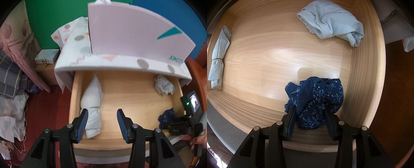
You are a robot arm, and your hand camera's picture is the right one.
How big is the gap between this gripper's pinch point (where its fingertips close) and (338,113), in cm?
5.3

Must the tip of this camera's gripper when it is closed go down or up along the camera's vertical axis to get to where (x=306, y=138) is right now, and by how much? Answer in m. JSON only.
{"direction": "down", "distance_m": 0.029}

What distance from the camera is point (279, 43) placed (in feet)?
0.382

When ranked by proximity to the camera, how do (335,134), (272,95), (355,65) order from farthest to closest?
(272,95)
(355,65)
(335,134)

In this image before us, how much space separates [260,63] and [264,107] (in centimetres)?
8.5

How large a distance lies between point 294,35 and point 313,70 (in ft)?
0.231

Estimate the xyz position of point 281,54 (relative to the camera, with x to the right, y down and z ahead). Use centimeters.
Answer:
(-4.9, -5.7, 12.0)

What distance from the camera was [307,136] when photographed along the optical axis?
0.094 meters

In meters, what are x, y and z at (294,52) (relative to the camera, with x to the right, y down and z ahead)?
(-0.025, -0.058, 0.120)

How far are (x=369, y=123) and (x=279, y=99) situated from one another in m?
0.142

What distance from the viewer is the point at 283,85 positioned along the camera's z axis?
0.130 m

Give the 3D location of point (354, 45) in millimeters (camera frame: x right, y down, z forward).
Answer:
(68, -66, 97)

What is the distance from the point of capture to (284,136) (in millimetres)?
62

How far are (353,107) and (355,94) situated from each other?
19mm

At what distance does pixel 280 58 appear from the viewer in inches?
4.78

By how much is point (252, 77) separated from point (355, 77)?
182 millimetres

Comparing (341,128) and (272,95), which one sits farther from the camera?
(272,95)

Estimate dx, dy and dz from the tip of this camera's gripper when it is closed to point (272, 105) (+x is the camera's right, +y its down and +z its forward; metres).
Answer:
(-0.073, -0.004, 0.008)

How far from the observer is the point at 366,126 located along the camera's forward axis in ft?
0.226

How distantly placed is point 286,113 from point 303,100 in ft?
0.206

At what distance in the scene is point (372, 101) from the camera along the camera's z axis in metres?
0.065

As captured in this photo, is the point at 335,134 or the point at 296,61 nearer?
the point at 335,134

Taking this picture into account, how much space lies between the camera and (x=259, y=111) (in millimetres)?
124

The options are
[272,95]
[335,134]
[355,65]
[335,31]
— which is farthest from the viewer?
[272,95]

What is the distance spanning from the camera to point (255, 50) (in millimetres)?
117

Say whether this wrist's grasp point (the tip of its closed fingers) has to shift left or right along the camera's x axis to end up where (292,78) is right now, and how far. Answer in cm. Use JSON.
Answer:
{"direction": "left", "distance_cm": 3.0}

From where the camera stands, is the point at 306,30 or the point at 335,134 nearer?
the point at 335,134
